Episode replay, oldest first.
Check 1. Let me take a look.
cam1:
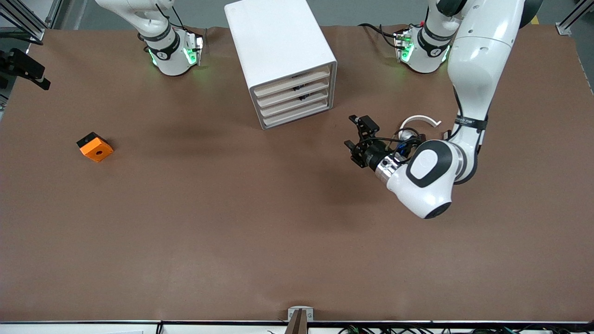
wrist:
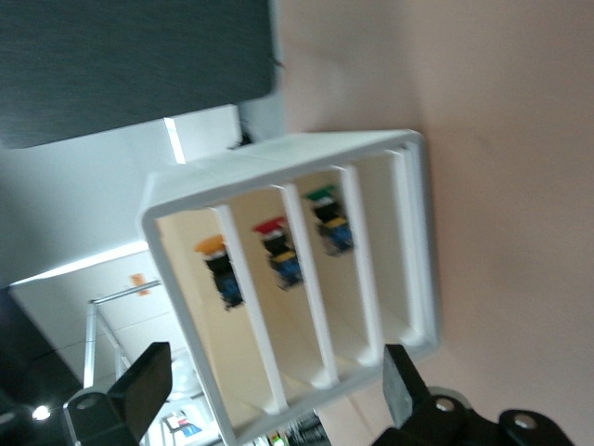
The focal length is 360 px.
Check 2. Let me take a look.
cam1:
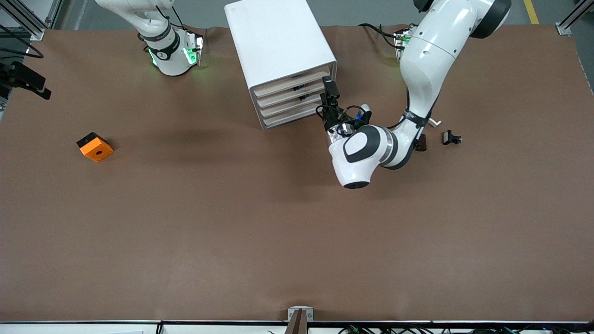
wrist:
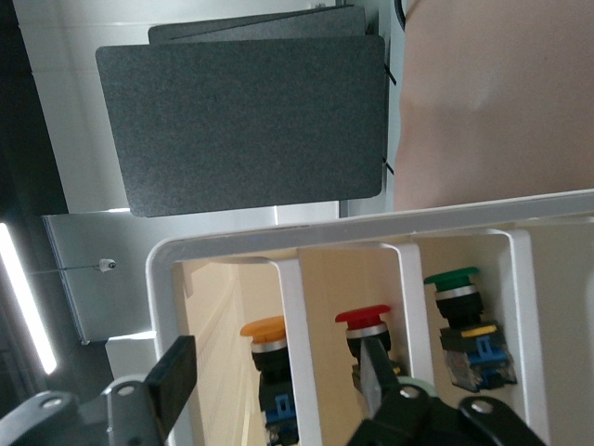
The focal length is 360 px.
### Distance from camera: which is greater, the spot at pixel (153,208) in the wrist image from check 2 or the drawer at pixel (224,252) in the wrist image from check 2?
Of the spot at pixel (153,208) in the wrist image from check 2 and the drawer at pixel (224,252) in the wrist image from check 2, the one sitting further away is the spot at pixel (153,208) in the wrist image from check 2.

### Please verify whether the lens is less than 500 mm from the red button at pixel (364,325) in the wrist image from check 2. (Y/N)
Y

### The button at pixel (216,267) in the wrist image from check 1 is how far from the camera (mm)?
Measured from the camera, the button at pixel (216,267) in the wrist image from check 1 is 384 mm away.

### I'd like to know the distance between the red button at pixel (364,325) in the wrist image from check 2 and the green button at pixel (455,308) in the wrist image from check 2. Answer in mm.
distance from the red button at pixel (364,325) in the wrist image from check 2 to the green button at pixel (455,308) in the wrist image from check 2 is roughly 64 mm

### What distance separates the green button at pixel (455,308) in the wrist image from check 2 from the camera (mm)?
The camera is separated from the green button at pixel (455,308) in the wrist image from check 2 by 246 mm.

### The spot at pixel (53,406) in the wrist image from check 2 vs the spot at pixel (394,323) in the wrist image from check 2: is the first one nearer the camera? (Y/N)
Y

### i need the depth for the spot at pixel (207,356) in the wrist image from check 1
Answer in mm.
The depth at the spot at pixel (207,356) in the wrist image from check 1 is 356 mm.

